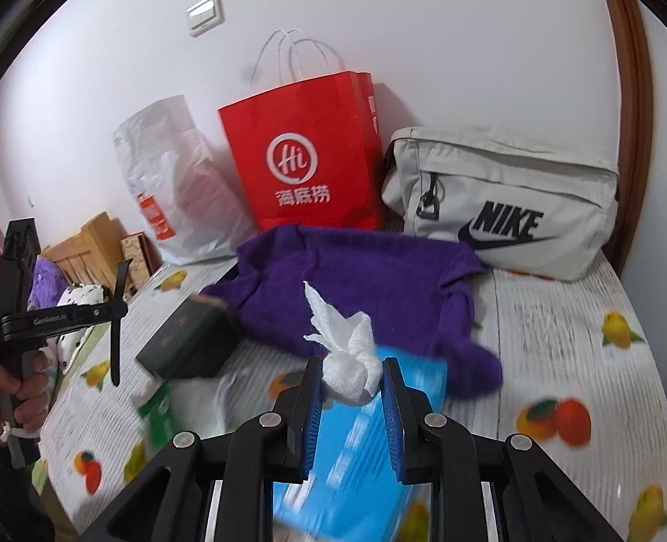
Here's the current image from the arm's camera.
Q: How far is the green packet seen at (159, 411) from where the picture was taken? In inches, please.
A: The estimated depth of the green packet seen at (159, 411) from the camera is 8.3 in.
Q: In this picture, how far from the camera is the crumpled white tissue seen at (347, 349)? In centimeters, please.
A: The estimated depth of the crumpled white tissue seen at (347, 349) from the camera is 13.6 cm.
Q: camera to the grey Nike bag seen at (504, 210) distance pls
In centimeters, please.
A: The grey Nike bag seen at (504, 210) sits 30.4 cm from the camera.
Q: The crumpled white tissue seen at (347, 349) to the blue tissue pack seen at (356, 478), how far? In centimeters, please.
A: The Euclidean distance from the crumpled white tissue seen at (347, 349) to the blue tissue pack seen at (356, 478) measures 8.9 cm.
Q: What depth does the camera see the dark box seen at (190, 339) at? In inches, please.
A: The dark box seen at (190, 339) sits 10.8 in from the camera.
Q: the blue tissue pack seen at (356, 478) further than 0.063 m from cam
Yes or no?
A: yes
